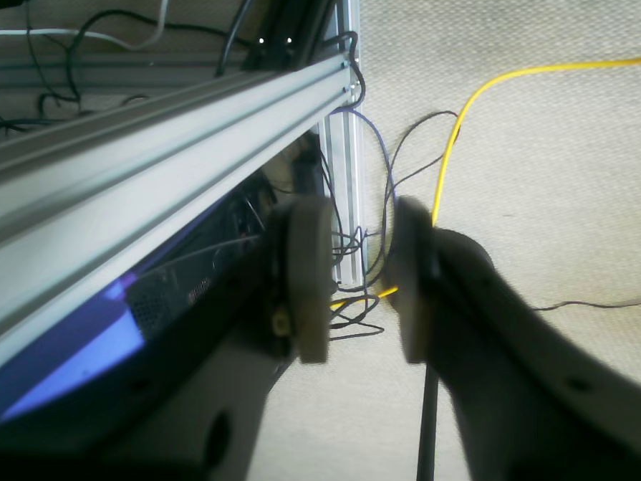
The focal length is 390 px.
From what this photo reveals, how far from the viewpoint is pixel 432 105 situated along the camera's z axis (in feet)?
1.975

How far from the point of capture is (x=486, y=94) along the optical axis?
0.570 m

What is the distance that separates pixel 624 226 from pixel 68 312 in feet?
2.429

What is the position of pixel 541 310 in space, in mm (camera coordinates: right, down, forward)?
(429, 135, 717)

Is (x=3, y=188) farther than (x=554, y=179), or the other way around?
(x=554, y=179)

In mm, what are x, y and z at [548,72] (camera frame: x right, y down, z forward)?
(327, -241, 530)

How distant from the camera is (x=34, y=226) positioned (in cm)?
16.0

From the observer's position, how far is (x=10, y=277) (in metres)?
0.153

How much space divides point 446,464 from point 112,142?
1145mm

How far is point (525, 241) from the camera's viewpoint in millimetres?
662

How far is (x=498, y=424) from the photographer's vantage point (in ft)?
0.216

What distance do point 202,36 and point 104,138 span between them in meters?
0.536

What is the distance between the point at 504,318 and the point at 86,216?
0.175 meters

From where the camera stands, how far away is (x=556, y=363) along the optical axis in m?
0.056

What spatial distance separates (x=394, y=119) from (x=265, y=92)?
0.363m

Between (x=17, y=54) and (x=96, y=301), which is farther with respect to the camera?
(x=17, y=54)

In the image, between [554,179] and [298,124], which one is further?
[554,179]

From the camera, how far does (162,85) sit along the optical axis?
695 mm

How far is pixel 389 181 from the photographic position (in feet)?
2.233

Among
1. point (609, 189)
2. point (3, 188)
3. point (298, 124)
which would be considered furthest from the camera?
point (609, 189)

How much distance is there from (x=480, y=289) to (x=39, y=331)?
168 mm

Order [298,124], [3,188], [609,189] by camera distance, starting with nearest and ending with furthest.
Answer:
[3,188] → [298,124] → [609,189]

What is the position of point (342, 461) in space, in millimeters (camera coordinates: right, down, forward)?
(68, 648, 1143)
